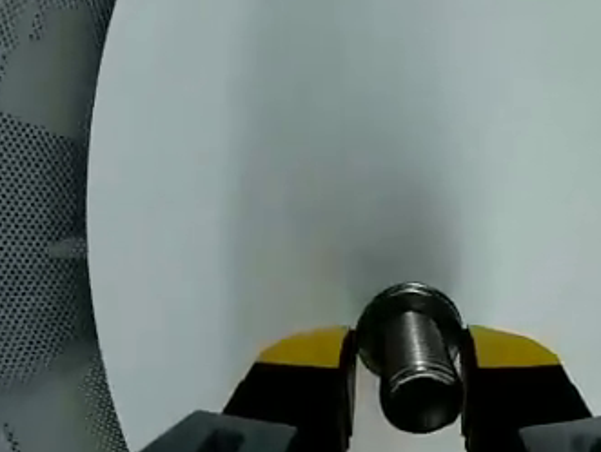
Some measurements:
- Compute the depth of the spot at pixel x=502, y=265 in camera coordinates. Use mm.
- 133 mm
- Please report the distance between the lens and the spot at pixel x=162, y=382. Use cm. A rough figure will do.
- 17 cm
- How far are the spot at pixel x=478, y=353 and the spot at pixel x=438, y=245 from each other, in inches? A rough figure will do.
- 2 in
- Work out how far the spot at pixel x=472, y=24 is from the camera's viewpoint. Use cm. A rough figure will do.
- 13 cm
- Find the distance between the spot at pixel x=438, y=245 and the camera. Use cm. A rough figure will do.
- 14 cm
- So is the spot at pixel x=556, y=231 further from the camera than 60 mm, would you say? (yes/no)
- yes
